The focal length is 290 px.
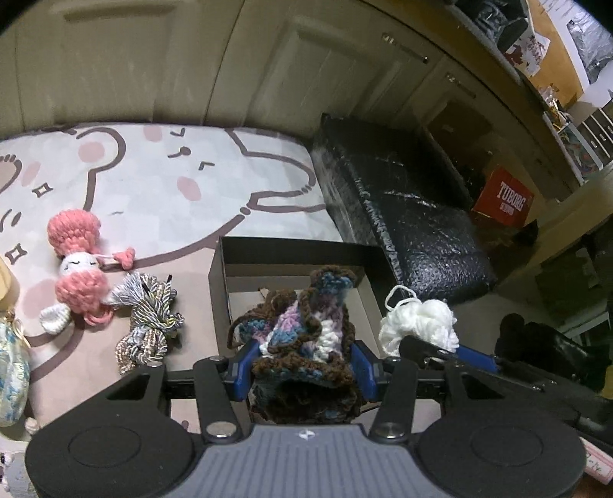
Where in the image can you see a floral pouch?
[12, 375]

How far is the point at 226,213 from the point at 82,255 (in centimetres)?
18.9

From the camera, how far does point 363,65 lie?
37.2cm

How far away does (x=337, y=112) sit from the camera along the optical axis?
1.512 feet

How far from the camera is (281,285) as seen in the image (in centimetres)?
32.8

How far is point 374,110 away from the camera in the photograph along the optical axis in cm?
47.1

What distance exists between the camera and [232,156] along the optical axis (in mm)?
398

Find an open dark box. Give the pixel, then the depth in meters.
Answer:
[218, 291], 0.244 meters

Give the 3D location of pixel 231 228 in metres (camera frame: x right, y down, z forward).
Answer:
(-0.092, -0.064, 0.341)

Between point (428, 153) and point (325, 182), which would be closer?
point (325, 182)

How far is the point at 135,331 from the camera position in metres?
0.21

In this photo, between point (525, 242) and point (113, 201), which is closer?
point (113, 201)

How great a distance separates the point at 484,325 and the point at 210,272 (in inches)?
32.95

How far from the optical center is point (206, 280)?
0.29 meters

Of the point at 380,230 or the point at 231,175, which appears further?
the point at 231,175

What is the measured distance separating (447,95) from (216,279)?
0.57 meters

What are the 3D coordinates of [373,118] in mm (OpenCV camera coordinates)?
(133, -321, 490)

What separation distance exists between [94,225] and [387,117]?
1.759ft

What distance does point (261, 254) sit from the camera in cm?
28.8

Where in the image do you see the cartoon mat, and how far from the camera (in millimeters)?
(161, 180), 327 millimeters
